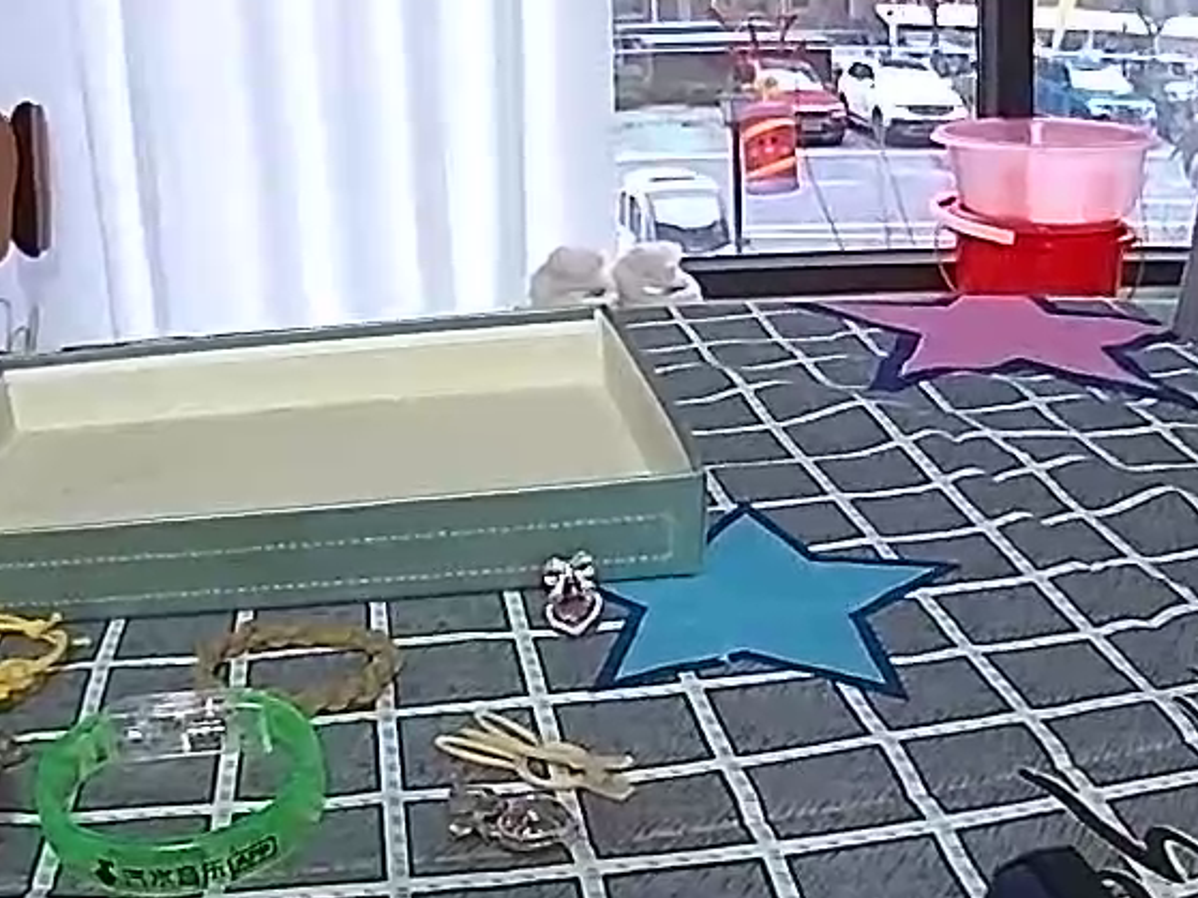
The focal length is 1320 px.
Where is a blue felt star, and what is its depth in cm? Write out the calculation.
Position in the image: (776, 607)
Edges: (609, 595), (892, 601)
Apparent size = √((892 - 609)² + (601 - 595)²) = 283 px
Real size ≈ 9.1 cm
Distance from the camera = focal length · real size / apparent size = 1320 · 9.1 / 283 = 42.4 cm
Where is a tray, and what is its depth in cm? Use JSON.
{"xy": [515, 423], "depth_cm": 56.6}
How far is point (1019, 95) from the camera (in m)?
2.118
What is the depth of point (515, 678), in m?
0.377
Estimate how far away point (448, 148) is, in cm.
206.6
